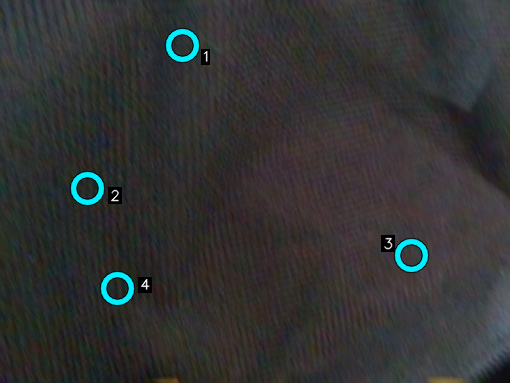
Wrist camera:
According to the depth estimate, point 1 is 8.0 cm from the camera.
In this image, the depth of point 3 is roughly 10.6 cm.
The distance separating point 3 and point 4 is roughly 6.1 cm.
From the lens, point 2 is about 8.3 cm away.
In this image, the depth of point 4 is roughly 8.8 cm.
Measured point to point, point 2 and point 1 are 2.8 cm apart.
